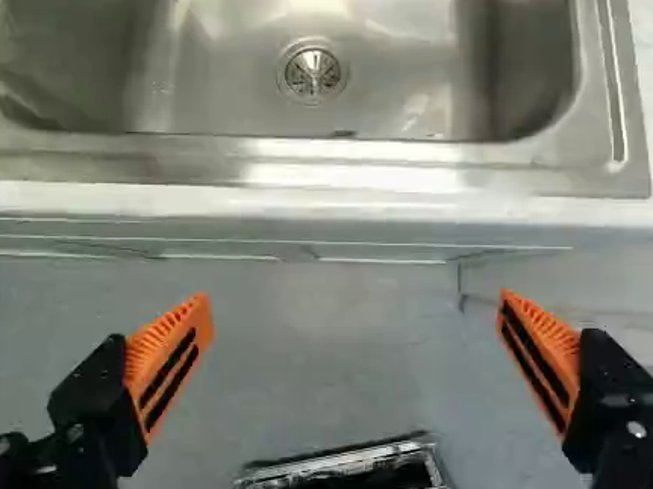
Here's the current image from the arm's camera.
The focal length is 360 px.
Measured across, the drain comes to 0.10 metres.
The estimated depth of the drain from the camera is 0.54 metres.
